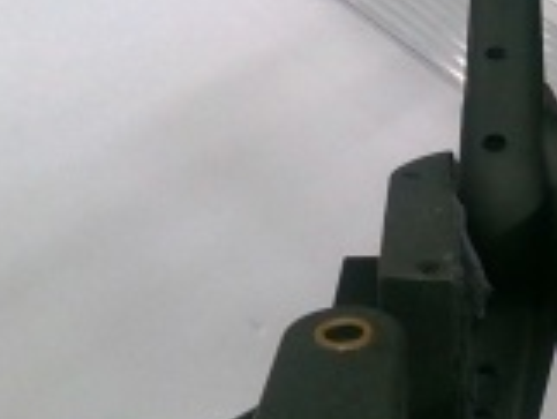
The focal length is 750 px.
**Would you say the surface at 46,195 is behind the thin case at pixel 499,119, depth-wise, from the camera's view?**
Yes.

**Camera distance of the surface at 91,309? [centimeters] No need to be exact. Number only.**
27

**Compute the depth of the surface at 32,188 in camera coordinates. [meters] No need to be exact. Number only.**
0.29

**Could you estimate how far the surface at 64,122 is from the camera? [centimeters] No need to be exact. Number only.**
31

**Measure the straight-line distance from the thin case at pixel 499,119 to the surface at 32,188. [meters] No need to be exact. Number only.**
0.23

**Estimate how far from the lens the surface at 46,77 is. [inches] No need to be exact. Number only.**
13

